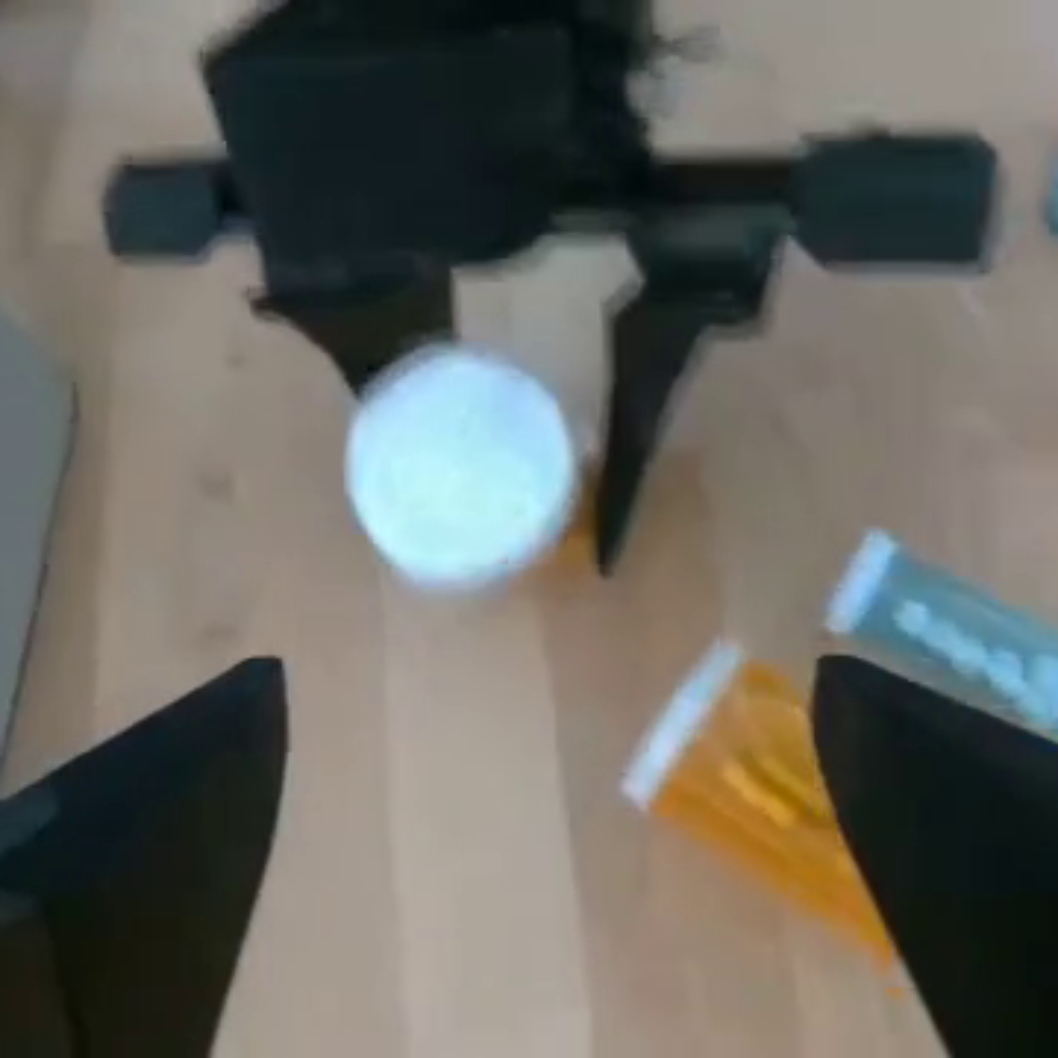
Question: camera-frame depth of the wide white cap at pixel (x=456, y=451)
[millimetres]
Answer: 183 millimetres.

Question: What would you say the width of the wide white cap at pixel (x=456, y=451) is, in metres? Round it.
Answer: 0.04 metres.

